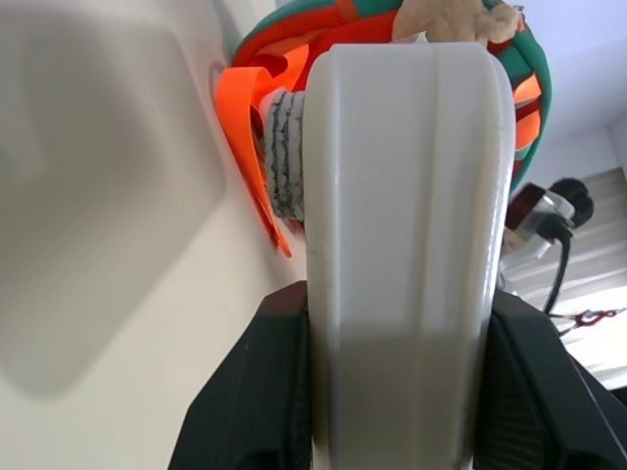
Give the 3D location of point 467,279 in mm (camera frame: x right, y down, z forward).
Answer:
(21, 6, 67)

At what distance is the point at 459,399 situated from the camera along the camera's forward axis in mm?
72

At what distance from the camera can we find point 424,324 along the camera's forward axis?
6.8 cm

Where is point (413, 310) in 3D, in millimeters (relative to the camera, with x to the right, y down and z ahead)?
(14, 10, 68)

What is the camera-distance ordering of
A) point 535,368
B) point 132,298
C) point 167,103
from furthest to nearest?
point 167,103 → point 132,298 → point 535,368

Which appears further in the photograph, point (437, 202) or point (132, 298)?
point (132, 298)

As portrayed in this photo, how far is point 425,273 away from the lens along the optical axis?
67 mm

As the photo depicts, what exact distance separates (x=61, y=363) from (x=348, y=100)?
9.7 cm

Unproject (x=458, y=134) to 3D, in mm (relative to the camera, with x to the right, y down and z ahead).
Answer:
(19, -13, 67)

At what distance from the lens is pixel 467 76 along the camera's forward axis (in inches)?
2.63

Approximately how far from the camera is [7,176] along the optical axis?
0.12 metres

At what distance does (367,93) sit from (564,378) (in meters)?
0.04

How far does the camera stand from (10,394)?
0.356ft

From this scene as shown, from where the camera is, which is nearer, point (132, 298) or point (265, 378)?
point (265, 378)

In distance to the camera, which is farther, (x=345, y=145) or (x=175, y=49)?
(x=175, y=49)

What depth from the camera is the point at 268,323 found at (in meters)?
0.07

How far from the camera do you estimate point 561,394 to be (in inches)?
2.27

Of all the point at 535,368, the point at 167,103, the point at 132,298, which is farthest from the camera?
the point at 167,103

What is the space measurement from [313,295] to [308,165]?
1.8cm

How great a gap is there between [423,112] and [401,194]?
0.01 meters

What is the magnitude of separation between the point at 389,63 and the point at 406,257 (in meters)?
0.03

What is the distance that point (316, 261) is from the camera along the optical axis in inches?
2.75
